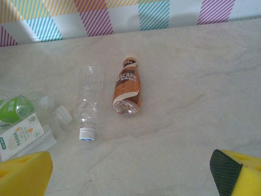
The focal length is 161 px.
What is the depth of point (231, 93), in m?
0.352
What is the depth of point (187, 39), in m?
0.455
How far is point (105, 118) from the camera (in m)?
0.366
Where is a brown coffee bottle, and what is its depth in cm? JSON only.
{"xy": [127, 92], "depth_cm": 31.9}
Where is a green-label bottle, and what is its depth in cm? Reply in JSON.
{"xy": [14, 108], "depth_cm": 34.9}
